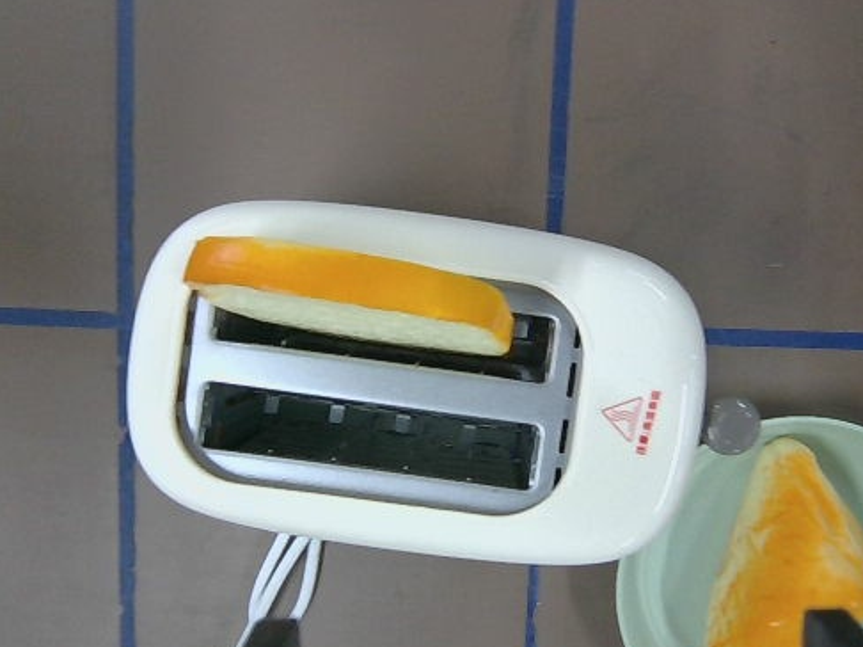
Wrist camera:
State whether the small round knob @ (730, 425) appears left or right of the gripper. Right
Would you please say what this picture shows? A white two-slot toaster is seen from above with a slice of bread resting at its upper slot, beside a pale green dish holding another piece of bread.
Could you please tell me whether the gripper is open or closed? It is open.
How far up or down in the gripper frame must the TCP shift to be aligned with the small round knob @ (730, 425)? 0.2 inches up
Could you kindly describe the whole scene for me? A white toaster sits on a brownish surface marked with blue lines, with one slice of bread at its upper slot and the lower slot empty. A pale green dish with a piece of bread is at the lower right, and a white cord comes out below the toaster. Dark gripper tips are just visible at the bottom edge.
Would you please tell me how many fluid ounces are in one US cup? There are 8 US fluid ounces in one US cup.
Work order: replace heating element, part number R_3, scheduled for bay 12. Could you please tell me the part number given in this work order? The part number is R_3.
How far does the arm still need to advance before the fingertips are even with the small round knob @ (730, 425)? 6.9 inches
